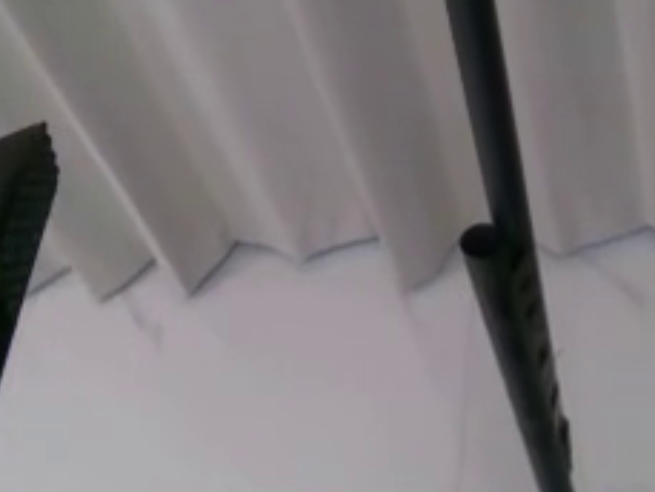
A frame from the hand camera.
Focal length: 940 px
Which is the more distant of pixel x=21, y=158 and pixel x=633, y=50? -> Pixel x=633, y=50
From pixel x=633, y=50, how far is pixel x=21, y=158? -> 1.031 m
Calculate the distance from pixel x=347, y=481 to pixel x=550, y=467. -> 0.638 m
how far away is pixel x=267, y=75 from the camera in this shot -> 1.231 m
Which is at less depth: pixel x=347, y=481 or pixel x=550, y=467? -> Pixel x=550, y=467
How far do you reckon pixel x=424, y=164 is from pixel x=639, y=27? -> 0.361 m
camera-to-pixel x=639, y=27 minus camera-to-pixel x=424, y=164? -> -0.234 m
